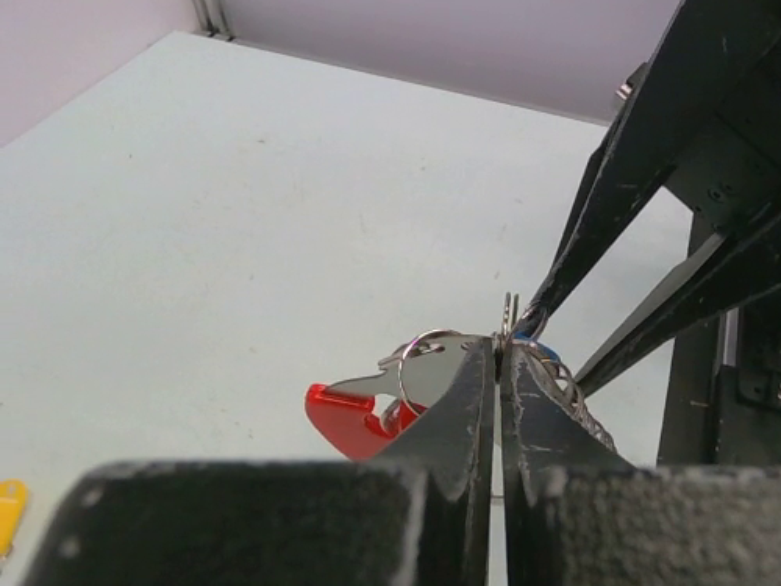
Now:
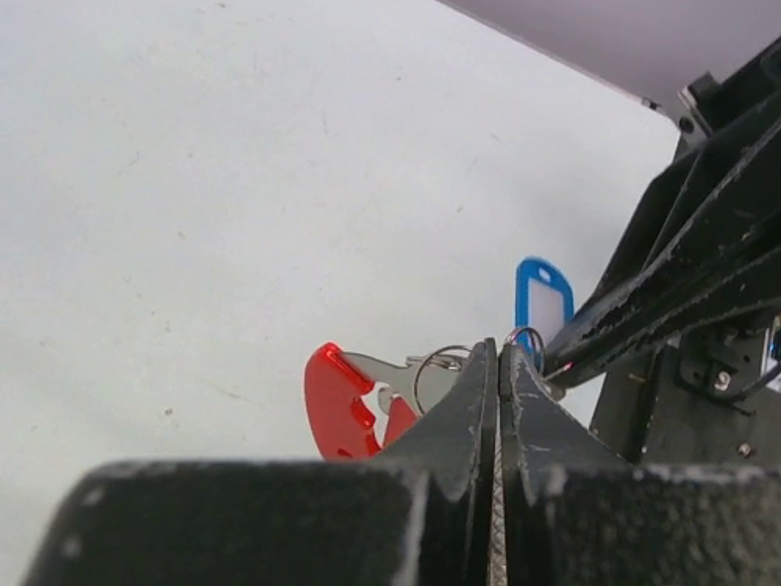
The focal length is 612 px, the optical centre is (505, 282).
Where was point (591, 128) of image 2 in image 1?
hidden
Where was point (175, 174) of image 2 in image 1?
[240, 296]
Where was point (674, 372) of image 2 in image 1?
[734, 391]
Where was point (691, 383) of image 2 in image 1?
[753, 399]
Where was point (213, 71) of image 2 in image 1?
[260, 199]
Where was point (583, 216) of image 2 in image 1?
[616, 257]
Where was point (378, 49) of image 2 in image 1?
[401, 146]
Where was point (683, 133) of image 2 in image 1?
moved
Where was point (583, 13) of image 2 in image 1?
[584, 68]
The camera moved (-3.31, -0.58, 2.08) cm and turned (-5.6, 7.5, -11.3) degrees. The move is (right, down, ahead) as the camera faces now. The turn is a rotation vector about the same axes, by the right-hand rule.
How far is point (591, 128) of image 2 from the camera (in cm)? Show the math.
In image 1: hidden, so can't triangulate
Estimated depth ≈ 63.9 cm
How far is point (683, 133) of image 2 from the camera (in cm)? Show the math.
In image 1: it moved, so can't triangulate
Estimated depth ≈ 20.1 cm
